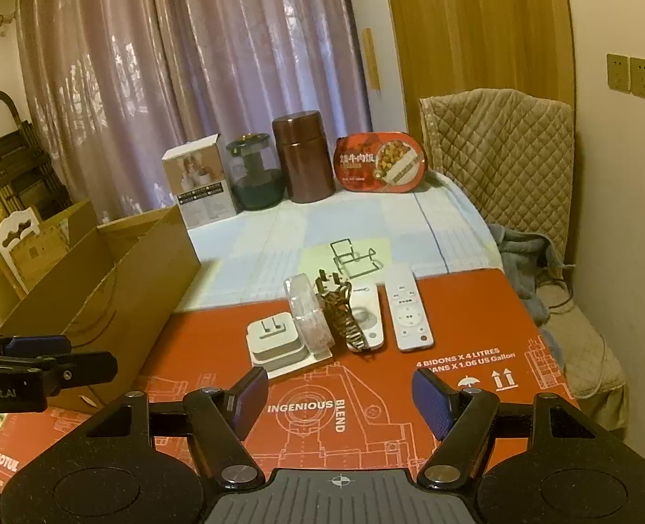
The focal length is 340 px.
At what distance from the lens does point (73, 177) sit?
1660 millimetres

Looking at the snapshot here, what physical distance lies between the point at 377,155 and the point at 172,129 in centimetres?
130.6

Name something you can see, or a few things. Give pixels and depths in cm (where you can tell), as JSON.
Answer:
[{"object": "wire stand", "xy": [352, 255]}, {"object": "white plug adapter", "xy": [274, 338], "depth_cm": 37.9}, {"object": "open cardboard box", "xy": [124, 286], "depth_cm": 40.5}, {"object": "clear plastic box", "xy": [308, 313]}, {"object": "white remote", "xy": [406, 316], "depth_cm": 38.9}]

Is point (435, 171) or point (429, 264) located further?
point (435, 171)

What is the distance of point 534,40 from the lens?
0.627 metres

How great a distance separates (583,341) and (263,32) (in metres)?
1.678

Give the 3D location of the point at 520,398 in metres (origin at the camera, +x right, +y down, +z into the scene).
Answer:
(0.189, 0.127, 0.273)

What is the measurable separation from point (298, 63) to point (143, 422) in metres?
1.611

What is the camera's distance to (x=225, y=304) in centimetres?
50.6

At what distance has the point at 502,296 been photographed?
39.8 centimetres

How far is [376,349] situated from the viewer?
1.224 ft

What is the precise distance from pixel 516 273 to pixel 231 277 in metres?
0.673

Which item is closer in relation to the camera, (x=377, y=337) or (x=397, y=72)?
(x=377, y=337)

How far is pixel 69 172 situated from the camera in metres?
1.642

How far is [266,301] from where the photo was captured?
492 millimetres

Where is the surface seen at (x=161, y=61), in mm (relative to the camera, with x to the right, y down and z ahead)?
(-783, -985, 1348)

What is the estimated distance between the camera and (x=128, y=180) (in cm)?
168.9

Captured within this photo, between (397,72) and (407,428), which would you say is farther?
(397,72)
